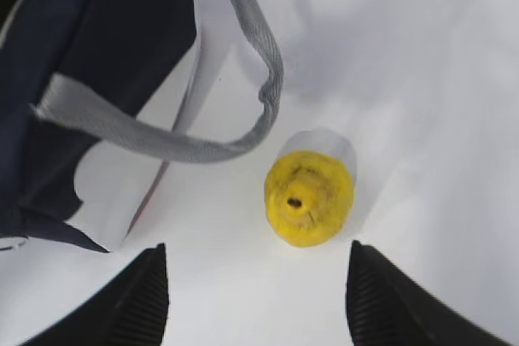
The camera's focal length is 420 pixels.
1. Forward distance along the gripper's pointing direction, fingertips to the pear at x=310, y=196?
0.163m
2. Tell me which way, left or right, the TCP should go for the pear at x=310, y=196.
right
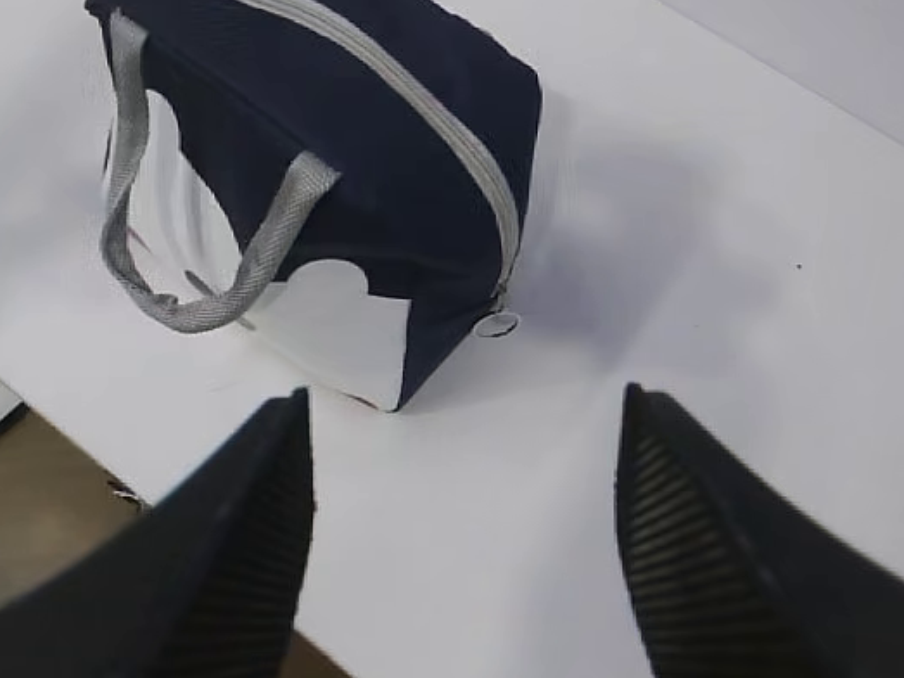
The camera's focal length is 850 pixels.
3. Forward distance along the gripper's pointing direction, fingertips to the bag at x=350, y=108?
0.254m
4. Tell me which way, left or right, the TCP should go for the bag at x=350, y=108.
left
